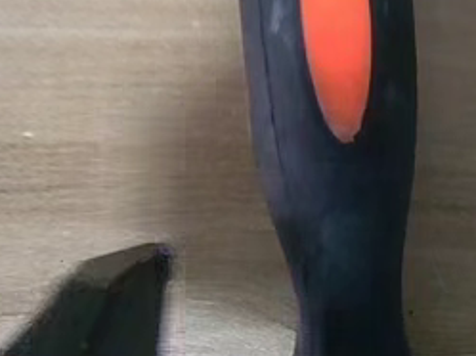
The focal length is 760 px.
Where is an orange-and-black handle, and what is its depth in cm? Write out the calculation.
Pixel: (339, 127)
Edges: (252, 116), (416, 100)
Size in pixels = sqrt((416 - 252)^2 + (116 - 100)^2) = 165 px
Real size: about 2.3 cm
Distance = focal length * real size / size in pixels = 760 * 2.3 / 165 = 10.6 cm
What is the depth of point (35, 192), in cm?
12.4
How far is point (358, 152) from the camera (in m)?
0.104
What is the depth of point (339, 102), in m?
0.103
